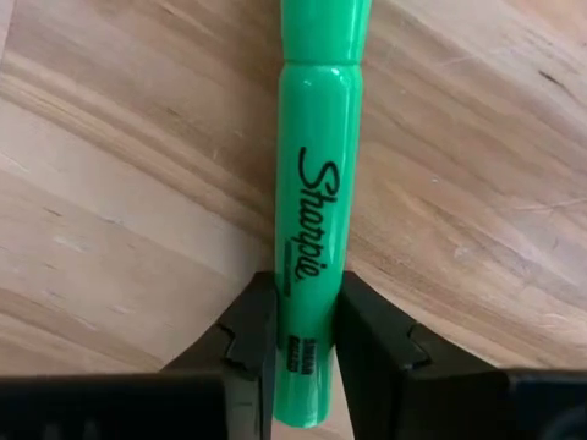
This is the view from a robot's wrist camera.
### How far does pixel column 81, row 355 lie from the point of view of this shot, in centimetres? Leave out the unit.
10.8

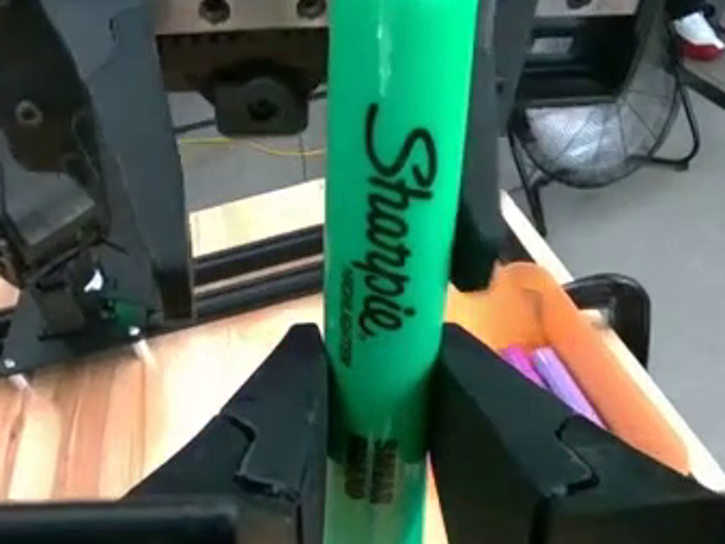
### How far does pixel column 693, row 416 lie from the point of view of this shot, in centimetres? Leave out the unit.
142.6

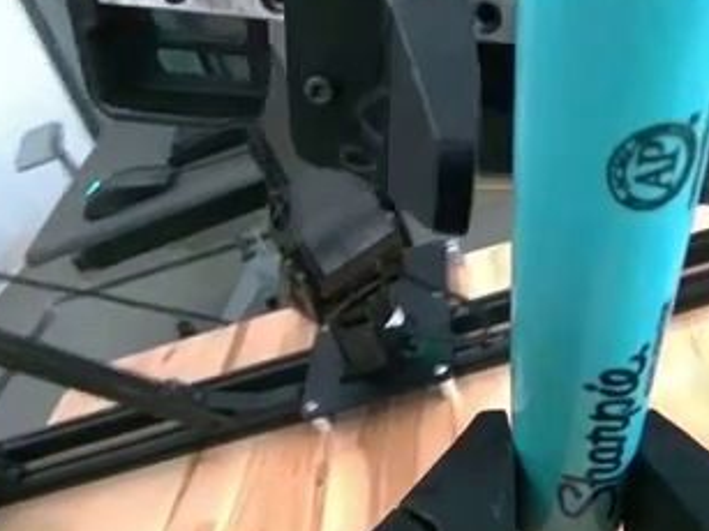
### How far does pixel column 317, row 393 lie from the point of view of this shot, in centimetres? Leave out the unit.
60.7

